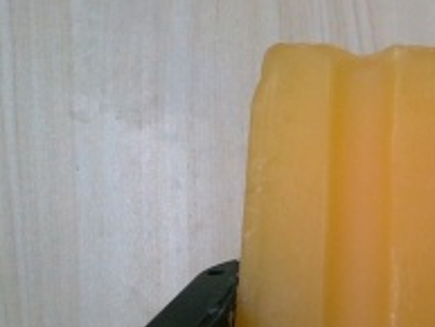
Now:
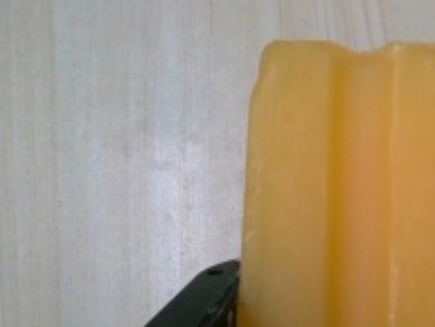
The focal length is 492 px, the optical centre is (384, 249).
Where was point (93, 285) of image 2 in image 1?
[108, 241]
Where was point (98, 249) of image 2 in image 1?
[112, 209]
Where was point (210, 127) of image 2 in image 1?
[216, 105]
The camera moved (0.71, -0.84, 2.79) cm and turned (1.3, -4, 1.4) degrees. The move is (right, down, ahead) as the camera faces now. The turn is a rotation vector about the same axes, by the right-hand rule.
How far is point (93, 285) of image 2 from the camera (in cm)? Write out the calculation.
Match in image 1: (108, 241)
Lens distortion: small
With the camera's turn undone = (108, 241) rotated by (-1.3, 4, -1.4) degrees = (152, 258)
Disparity in x = 152 - 93 = 59 px
Pixels from centre = 152 - 384 = -232 px
Depth = (focal length * move right - pixels from centre * move ahead) / disparity = (492 * 0.71 - (-232) * 2.79) / 59 = (349.32 - (-647.28)) / 59 = 996.6 / 59 = 16.9 cm
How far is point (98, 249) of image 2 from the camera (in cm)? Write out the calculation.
Match in image 1: (112, 209)
Lens distortion: small
With the camera's turn undone = (112, 209) rotated by (-1.3, 4, -1.4) degrees = (155, 227)
Disparity in x = 155 - 98 = 57 px
Pixels from centre = 155 - 384 = -229 px
Depth = (focal length * move right - pixels from centre * move ahead) / disparity = (492 * 0.71 - (-229) * 2.79) / 57 = (349.32 - (-638.91)) / 57 = 988.23 / 57 = 17.3 cm
